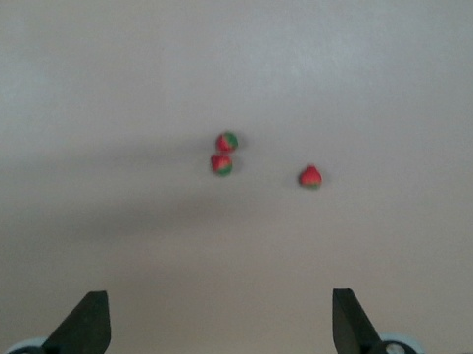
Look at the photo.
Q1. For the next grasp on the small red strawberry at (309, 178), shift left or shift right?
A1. right

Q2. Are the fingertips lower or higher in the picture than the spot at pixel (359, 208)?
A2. lower

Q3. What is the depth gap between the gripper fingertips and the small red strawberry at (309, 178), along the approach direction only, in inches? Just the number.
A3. 16.2

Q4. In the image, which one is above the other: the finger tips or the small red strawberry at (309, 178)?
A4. the small red strawberry at (309, 178)

